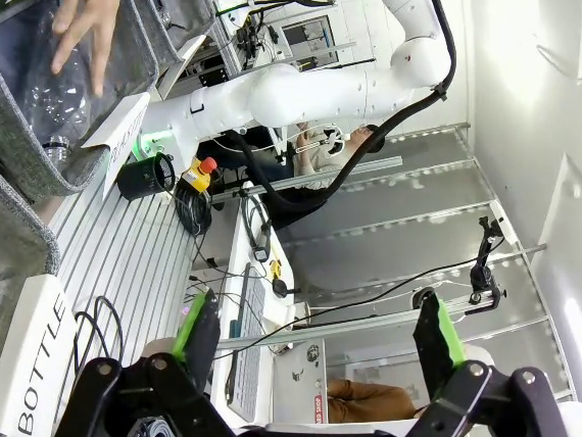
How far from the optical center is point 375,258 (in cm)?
301.2

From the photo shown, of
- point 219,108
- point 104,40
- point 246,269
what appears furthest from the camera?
point 246,269

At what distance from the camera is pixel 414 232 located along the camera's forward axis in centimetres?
306.5

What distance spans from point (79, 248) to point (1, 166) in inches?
13.23

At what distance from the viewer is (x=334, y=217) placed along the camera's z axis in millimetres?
3389

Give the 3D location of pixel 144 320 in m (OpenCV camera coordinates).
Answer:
(-0.313, 0.218, 0.730)

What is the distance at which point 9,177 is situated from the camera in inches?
11.52

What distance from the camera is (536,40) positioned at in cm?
187.4

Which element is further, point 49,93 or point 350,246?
point 350,246

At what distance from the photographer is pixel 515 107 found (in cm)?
248.1

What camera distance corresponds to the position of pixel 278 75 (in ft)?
2.426

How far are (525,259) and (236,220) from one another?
8.219 feet

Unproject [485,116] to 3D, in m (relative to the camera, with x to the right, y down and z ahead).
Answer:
(1.859, -0.967, 3.112)

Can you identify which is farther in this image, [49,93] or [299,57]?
[299,57]

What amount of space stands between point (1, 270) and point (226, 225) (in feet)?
2.810

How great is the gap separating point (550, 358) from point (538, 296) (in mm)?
504

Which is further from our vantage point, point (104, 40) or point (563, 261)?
point (563, 261)

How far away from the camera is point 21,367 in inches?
7.65

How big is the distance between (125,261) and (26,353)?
53.0cm

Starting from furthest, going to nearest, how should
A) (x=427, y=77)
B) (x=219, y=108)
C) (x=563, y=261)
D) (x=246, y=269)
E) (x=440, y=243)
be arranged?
1. (x=440, y=243)
2. (x=563, y=261)
3. (x=246, y=269)
4. (x=219, y=108)
5. (x=427, y=77)

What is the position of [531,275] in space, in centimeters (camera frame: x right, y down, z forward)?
(186.1, 44.3, 242.5)

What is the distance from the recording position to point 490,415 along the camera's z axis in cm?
8.7

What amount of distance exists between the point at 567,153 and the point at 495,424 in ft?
8.213
